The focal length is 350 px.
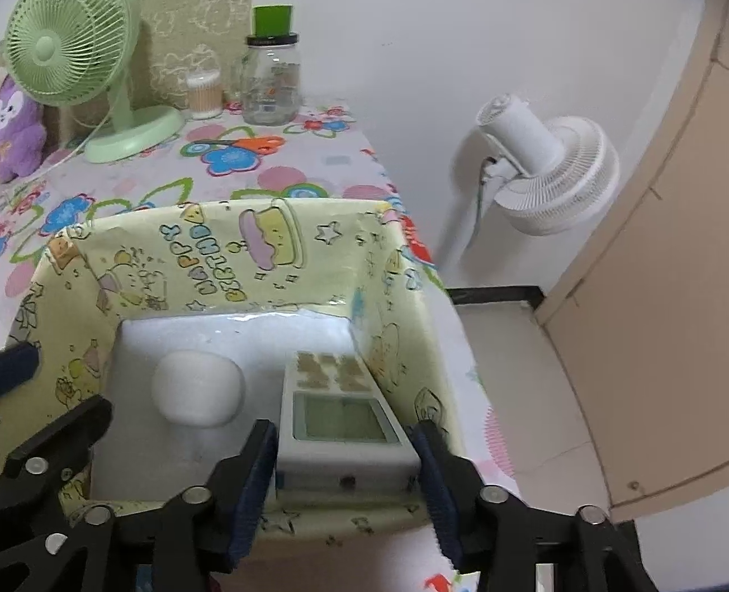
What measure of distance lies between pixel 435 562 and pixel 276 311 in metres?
0.189

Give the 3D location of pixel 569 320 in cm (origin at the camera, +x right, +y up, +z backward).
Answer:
(76.1, -6.7, -111.2)

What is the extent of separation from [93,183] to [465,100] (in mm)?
673

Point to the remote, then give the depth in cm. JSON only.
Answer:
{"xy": [340, 423], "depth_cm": 11.3}

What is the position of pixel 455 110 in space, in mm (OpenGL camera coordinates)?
(193, 392, -632)

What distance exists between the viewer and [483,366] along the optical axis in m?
1.110

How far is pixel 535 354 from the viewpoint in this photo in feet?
3.861

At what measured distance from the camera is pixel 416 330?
5.31 inches

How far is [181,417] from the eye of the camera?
157mm

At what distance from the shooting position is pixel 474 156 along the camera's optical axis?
2.392 ft

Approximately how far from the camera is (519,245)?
1049 millimetres

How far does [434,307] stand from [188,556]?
0.788 ft

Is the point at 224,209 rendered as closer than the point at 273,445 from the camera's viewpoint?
No

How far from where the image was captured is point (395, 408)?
0.469 feet

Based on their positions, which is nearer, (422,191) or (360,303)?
(360,303)

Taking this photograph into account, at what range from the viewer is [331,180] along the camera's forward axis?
364 millimetres

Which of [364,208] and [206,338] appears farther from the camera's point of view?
[206,338]

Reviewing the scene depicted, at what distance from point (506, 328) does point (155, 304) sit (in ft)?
4.082
